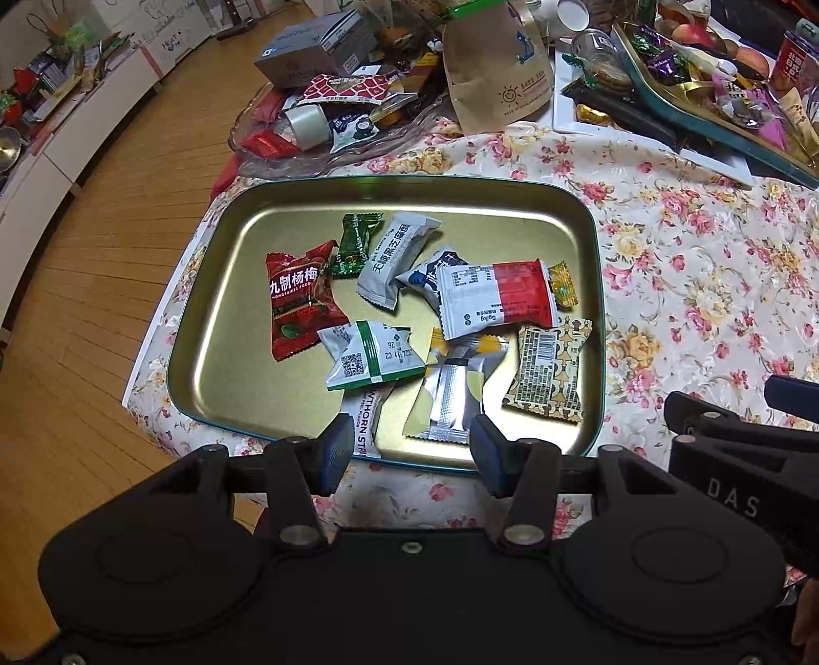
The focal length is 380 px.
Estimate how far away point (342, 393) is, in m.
0.26
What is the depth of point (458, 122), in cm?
32.6
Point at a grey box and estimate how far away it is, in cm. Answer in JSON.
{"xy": [317, 49], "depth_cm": 29.7}
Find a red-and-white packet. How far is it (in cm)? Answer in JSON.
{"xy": [498, 298], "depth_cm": 23.2}
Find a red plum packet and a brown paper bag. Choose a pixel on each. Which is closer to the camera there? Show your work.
Red plum packet: pixel (299, 302), depth ≈ 25.4 cm
Brown paper bag: pixel (493, 72), depth ≈ 28.4 cm
Comparison: 25.4 < 28.4
Closer to the camera: red plum packet
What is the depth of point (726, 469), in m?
0.08
